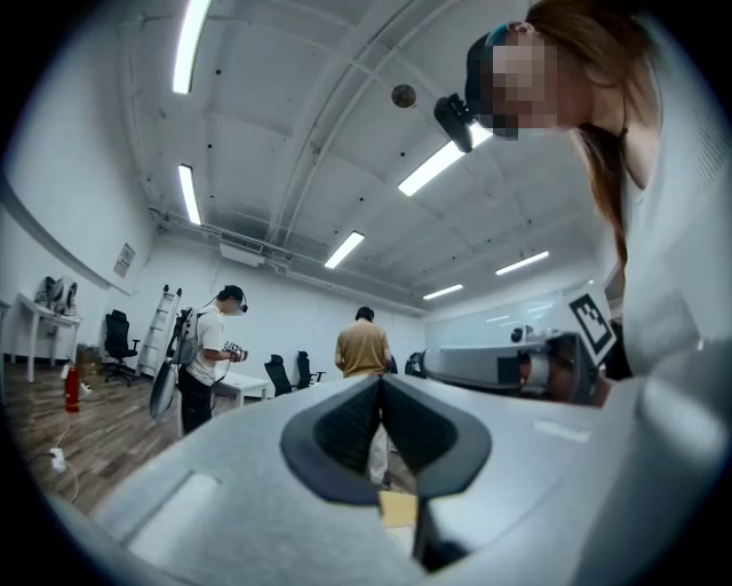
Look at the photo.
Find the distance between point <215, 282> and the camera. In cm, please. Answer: 259 cm.
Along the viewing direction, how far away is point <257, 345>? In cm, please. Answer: 277 cm.
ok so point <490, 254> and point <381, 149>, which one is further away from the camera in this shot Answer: Point <490, 254>.
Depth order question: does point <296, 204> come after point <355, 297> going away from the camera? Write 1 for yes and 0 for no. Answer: 0
